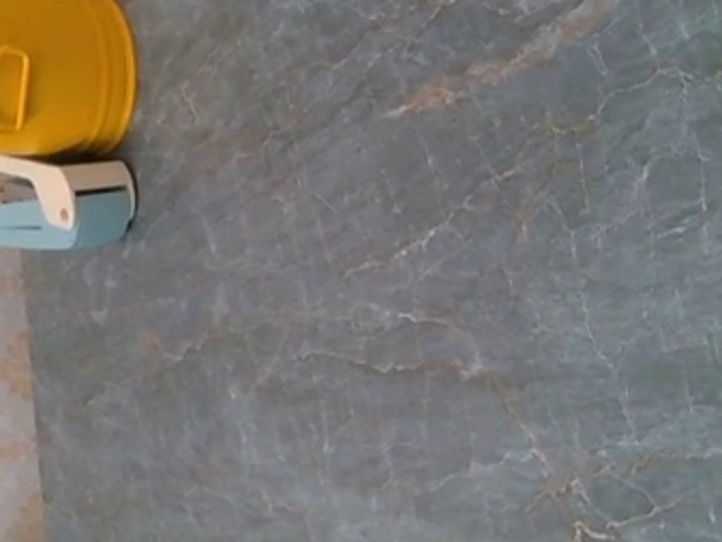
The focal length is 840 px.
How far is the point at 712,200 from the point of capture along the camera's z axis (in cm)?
25.2

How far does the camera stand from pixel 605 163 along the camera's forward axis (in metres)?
0.273

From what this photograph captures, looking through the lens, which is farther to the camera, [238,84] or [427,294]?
[238,84]

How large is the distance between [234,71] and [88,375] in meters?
0.242

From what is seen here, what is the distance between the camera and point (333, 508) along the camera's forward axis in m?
0.377

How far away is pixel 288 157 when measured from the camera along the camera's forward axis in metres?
0.375

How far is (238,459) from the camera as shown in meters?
0.423

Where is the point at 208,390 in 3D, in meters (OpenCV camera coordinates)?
(-0.081, 0.064, 0.436)

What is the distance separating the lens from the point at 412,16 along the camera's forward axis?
1.051 ft

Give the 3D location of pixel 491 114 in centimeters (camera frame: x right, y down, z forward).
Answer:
(4.4, -5.4, 30.0)

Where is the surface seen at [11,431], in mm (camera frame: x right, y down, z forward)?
(-292, 134, 665)

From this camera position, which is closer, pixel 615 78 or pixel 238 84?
pixel 615 78

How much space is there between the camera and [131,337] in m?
0.487

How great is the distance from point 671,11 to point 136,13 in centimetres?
29.3

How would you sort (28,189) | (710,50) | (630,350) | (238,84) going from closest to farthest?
(710,50), (630,350), (238,84), (28,189)

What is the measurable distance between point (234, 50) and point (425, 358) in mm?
173

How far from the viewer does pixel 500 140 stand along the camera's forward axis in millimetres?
299

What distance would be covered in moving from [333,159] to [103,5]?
0.617 ft

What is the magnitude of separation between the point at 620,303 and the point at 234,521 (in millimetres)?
248

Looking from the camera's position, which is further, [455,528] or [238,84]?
[238,84]

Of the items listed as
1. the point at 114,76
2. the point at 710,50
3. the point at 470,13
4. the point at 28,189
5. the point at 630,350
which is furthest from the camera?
the point at 28,189

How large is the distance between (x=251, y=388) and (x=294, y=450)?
4.0 centimetres

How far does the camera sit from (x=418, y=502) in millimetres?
340
